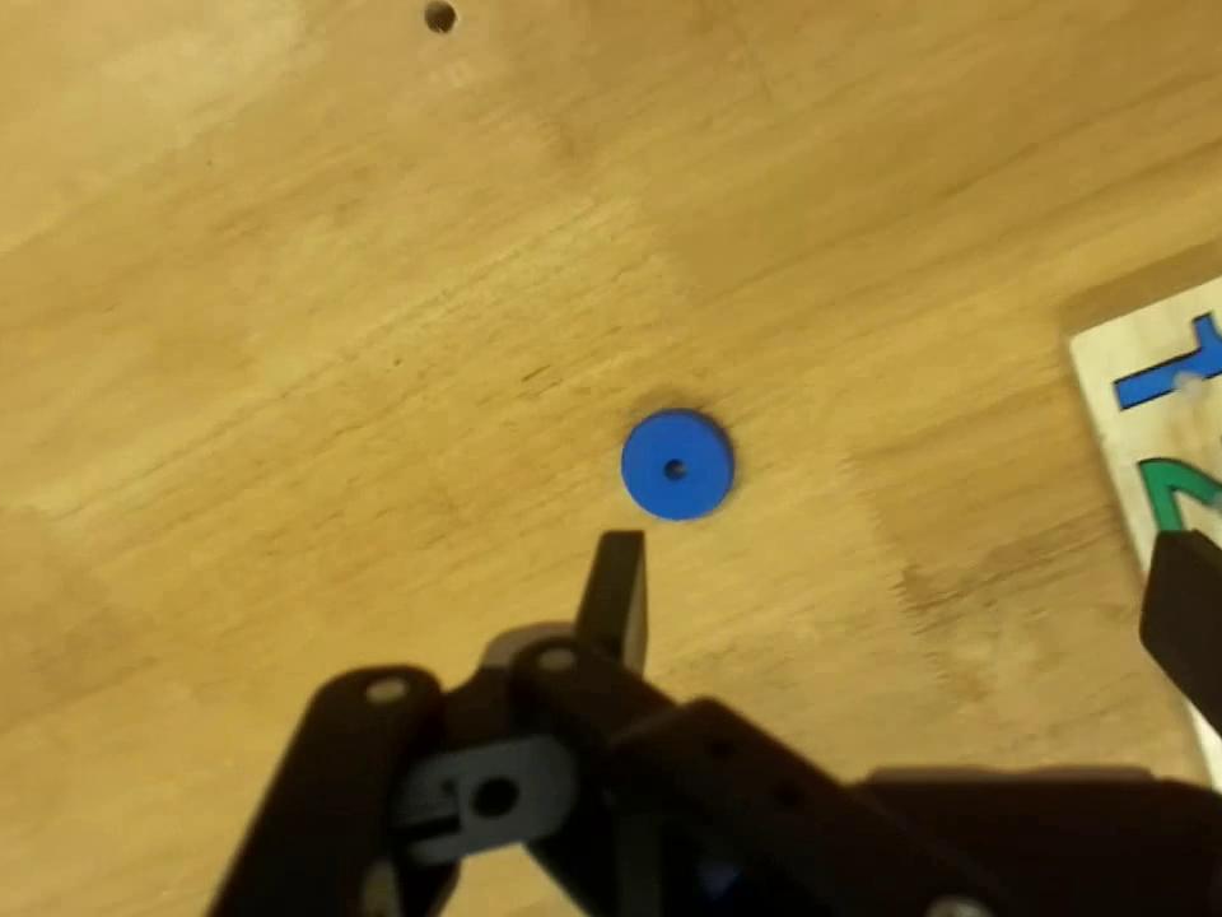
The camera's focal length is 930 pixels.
The camera's distance to the blue disc comes out to thirty-one centimetres.
To fit around the blue disc, the fingers should spread four centimetres.
